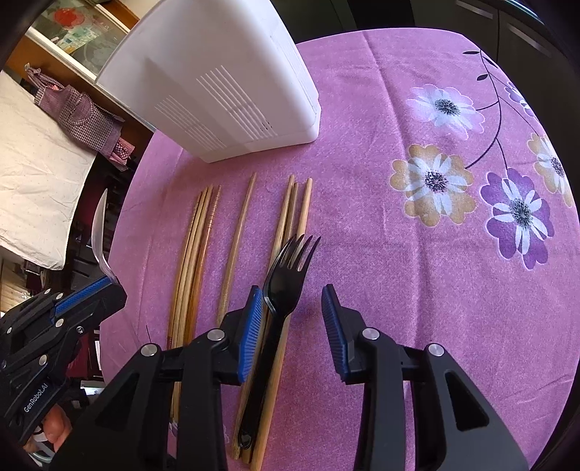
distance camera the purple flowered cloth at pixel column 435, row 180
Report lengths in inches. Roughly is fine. 5 in.
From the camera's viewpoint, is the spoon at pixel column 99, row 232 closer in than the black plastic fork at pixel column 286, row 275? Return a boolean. True
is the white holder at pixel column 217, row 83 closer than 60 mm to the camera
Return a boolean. False
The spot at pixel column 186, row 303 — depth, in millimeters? 177 mm.
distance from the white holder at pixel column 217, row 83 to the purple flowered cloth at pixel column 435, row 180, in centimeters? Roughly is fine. 16 cm.
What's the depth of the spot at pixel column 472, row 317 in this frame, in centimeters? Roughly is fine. 9 cm.
